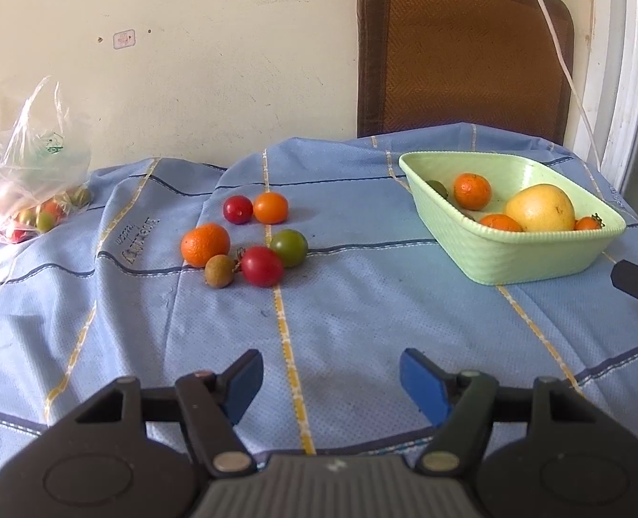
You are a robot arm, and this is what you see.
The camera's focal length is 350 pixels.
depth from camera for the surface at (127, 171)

40.1 centimetres

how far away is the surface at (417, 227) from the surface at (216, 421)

26.4 centimetres

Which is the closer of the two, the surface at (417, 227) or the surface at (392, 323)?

the surface at (392, 323)

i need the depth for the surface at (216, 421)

7.2 centimetres

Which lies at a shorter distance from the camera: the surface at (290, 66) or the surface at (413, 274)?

the surface at (413, 274)

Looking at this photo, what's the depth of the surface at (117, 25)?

33.5 centimetres

